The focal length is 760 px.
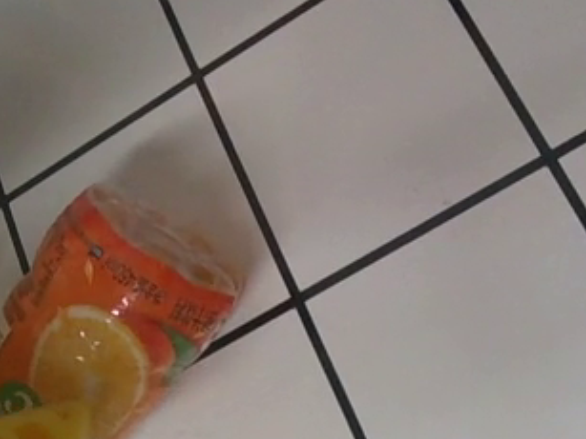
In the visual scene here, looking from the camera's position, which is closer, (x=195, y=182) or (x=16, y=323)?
(x=16, y=323)

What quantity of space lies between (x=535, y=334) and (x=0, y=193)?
227 mm

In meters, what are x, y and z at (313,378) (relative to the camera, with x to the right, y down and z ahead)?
(0.008, 0.055, 0.261)

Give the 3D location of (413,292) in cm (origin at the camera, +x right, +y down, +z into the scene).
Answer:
(4.1, 2.5, 25.3)

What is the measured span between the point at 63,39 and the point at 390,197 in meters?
0.17

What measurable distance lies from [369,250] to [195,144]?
84 mm

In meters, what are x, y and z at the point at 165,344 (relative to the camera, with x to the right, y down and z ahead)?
(-0.039, 0.039, 0.238)

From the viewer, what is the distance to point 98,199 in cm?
24.9

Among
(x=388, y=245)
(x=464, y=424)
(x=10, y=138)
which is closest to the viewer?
(x=464, y=424)

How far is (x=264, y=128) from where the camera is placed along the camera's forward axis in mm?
288

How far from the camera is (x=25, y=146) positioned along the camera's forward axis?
33.2cm

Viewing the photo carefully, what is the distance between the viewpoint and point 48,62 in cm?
33.7

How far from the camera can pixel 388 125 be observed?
268mm

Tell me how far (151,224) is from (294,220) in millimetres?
51

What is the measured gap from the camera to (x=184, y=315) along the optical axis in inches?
9.33

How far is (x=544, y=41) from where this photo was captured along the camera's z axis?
252 mm

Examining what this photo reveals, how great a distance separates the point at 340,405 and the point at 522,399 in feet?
0.20

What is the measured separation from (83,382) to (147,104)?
4.83 inches

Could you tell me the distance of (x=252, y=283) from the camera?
277 mm

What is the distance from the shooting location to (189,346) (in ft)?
0.80

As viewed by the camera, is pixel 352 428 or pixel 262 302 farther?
pixel 262 302

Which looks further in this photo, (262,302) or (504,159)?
(262,302)

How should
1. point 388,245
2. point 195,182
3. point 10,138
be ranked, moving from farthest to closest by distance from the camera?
1. point 10,138
2. point 195,182
3. point 388,245
